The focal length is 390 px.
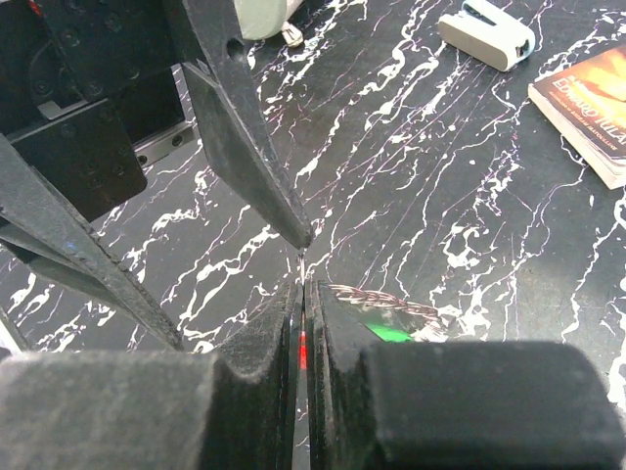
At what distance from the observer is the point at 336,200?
0.398 m

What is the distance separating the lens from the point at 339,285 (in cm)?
35.2

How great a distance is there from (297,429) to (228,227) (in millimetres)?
222

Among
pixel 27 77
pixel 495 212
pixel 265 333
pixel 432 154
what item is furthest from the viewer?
pixel 432 154

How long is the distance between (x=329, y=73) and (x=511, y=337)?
37.4cm

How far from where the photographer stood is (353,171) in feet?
1.336

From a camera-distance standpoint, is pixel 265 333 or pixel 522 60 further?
pixel 522 60

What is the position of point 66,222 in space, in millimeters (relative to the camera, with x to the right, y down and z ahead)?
(-75, -5, 115)

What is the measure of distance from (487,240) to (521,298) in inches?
2.18

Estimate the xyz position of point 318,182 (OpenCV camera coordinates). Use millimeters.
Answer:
(5, -60, 416)

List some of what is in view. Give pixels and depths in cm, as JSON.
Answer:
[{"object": "green key", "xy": [392, 332], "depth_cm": 31.4}, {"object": "book", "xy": [597, 98], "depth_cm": 33.6}, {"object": "teal-and-white box", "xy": [486, 30], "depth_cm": 40.2}]

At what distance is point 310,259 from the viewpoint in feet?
1.233

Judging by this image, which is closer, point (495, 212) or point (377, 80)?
point (495, 212)

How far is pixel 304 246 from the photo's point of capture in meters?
0.162

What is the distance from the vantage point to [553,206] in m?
0.321

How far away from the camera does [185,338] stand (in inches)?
15.03

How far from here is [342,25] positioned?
0.530m
